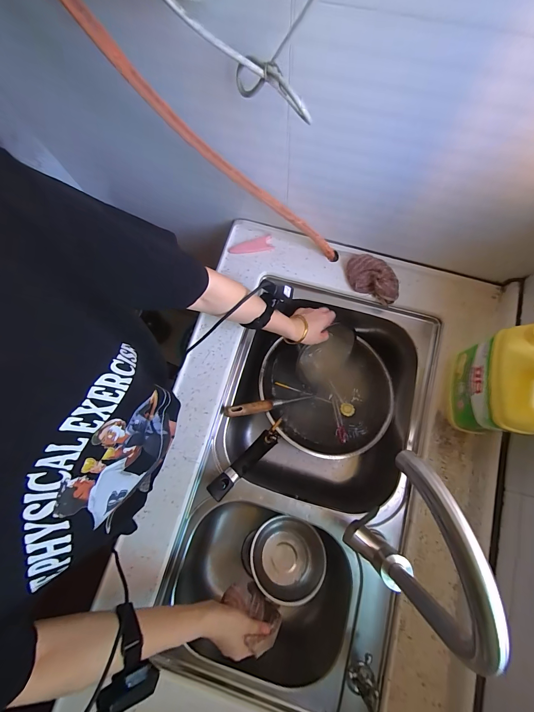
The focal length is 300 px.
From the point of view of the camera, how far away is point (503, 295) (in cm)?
61.1

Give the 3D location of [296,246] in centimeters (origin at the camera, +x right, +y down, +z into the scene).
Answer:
(6.5, -24.1, 66.6)

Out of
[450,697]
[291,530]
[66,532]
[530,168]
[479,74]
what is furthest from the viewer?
[291,530]

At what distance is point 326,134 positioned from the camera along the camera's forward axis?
1.468 ft

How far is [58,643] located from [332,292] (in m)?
0.678

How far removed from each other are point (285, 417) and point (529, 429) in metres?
0.437

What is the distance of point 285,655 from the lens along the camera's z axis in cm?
63.5

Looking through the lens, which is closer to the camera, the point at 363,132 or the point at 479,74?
the point at 479,74

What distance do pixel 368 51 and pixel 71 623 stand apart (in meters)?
0.762

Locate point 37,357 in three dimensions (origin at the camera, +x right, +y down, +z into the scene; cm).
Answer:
(-17.0, 0.1, 22.4)

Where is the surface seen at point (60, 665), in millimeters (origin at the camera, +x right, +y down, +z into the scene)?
(-232, 348, 340)

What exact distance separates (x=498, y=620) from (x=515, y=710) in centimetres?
54.5

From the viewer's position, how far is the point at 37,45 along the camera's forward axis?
0.455 meters

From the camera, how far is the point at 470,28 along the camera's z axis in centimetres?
30.2

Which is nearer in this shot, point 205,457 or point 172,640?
point 172,640

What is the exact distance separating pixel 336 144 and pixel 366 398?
51.4 cm

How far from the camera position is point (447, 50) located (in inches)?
12.71

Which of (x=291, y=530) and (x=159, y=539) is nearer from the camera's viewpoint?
(x=159, y=539)

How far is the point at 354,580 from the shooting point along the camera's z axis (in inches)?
21.21

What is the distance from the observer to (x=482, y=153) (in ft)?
1.323

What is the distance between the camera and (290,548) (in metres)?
0.684

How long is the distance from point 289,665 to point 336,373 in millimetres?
612

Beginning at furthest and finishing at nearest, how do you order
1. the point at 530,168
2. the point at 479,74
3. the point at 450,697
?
the point at 450,697
the point at 530,168
the point at 479,74
